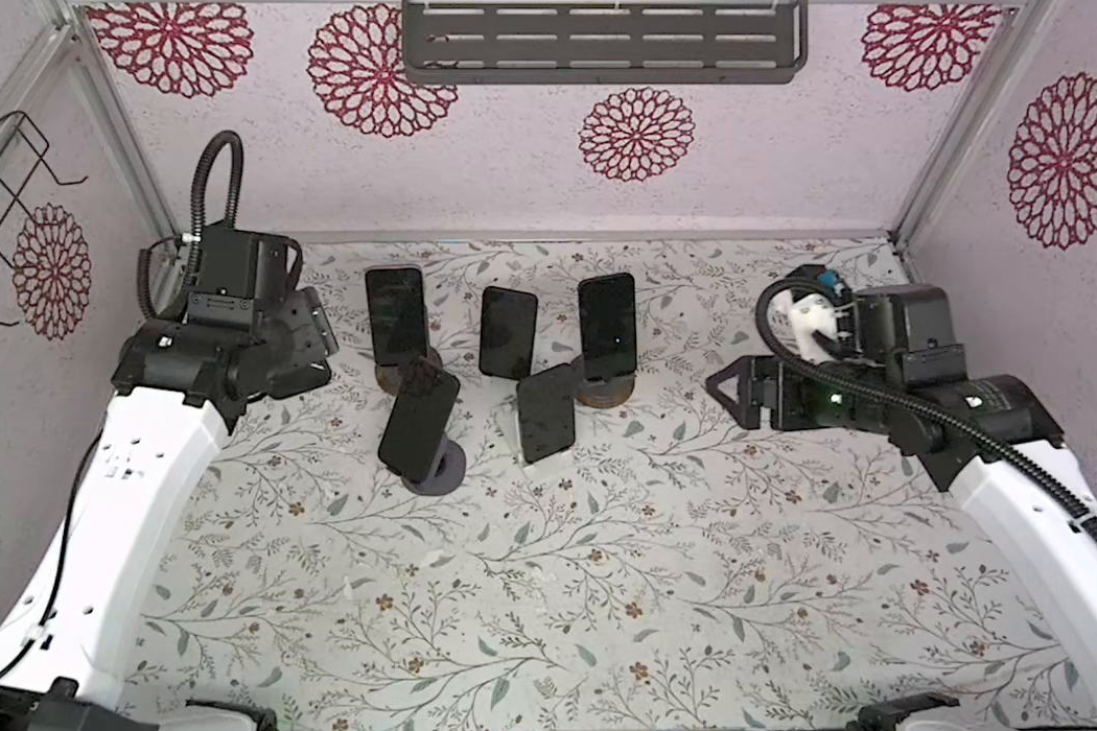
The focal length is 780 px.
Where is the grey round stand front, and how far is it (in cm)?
(448, 467), 98.4 cm
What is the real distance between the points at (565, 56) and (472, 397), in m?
0.457
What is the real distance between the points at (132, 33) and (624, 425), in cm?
81.7
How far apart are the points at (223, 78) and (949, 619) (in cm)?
111.6
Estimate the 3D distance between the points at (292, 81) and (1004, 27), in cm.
93.8
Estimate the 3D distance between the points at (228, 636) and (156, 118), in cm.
70.9
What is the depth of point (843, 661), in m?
0.834
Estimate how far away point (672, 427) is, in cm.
102.4
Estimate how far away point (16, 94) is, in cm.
87.3
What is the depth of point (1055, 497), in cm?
47.6
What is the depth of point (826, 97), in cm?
109.9
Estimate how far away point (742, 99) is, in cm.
110.5
